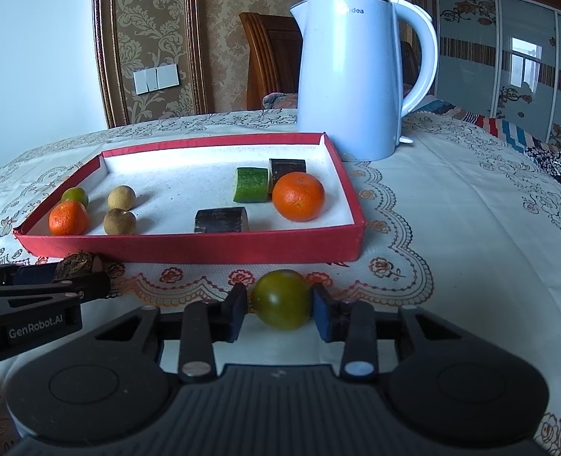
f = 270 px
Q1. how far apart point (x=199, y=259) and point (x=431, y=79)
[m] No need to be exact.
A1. ~0.37 m

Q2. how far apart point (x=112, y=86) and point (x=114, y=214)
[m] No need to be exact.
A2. ~0.84 m

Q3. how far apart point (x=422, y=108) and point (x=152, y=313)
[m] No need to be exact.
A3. ~1.74 m

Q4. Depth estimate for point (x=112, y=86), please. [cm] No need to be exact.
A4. ~74 cm

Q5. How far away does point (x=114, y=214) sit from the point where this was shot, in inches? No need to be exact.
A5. ~8 in

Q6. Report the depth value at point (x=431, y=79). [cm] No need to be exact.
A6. ~30 cm

